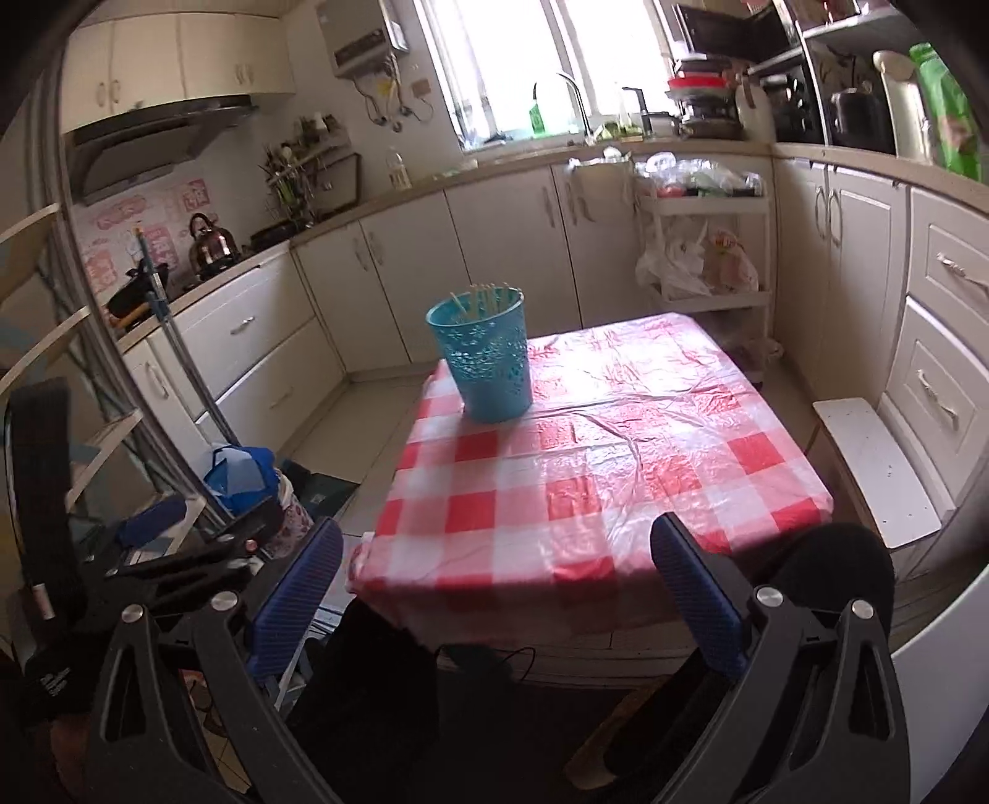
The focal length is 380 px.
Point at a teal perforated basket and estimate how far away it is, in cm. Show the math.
Location: (486, 353)
Endpoints: (448, 365), (526, 348)
Size in pixels = sqrt((526 - 448)**2 + (365 - 348)**2) = 80 px
Physical size ~ 10.6 cm
Distance = focal length * physical size / size in pixels = 380 * 10.6 / 80 = 50.4 cm
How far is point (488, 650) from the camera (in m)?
0.553
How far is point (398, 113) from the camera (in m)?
1.395
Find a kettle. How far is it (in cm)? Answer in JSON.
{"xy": [214, 252], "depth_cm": 122.4}
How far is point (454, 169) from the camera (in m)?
1.528
